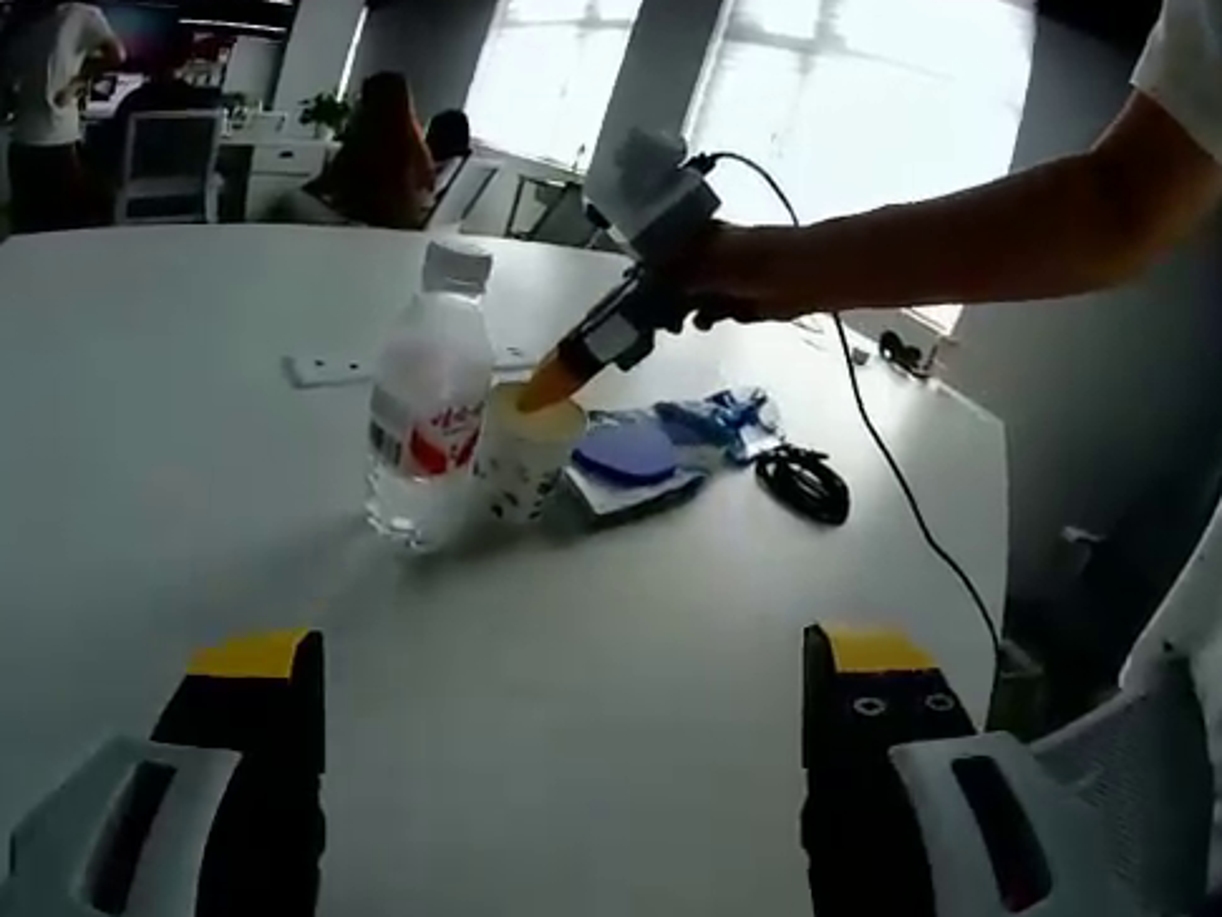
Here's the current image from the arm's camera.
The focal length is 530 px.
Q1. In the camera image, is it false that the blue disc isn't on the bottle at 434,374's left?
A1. no

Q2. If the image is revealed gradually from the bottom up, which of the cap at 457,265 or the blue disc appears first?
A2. the blue disc

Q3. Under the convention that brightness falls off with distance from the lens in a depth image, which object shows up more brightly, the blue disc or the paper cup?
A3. the paper cup

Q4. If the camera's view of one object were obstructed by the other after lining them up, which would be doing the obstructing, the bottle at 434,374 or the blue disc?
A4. the bottle

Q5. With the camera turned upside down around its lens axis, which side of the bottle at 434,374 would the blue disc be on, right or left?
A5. left

